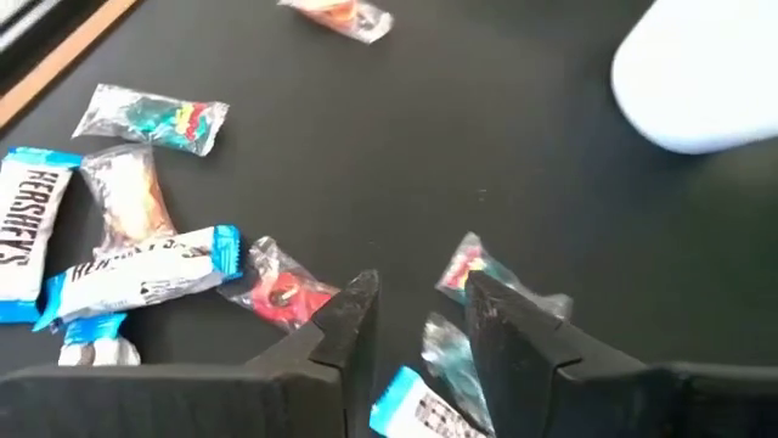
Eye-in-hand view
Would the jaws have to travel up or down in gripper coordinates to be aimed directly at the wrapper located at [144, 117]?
Up.
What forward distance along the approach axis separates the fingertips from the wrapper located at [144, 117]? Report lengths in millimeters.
136 millimeters.
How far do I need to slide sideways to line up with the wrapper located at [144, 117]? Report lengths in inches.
Left 6.1 inches.
